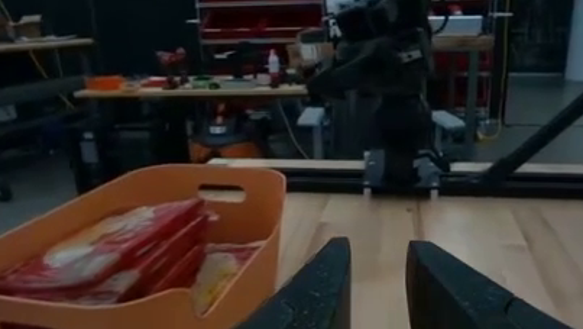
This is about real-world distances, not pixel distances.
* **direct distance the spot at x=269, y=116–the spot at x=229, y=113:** 31.1 centimetres.
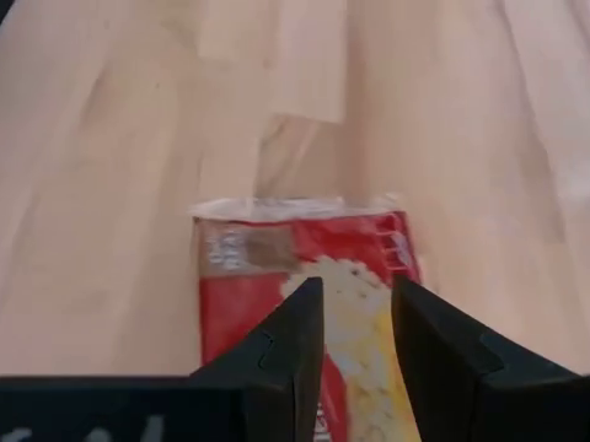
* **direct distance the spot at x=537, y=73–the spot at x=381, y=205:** 19.4 centimetres.
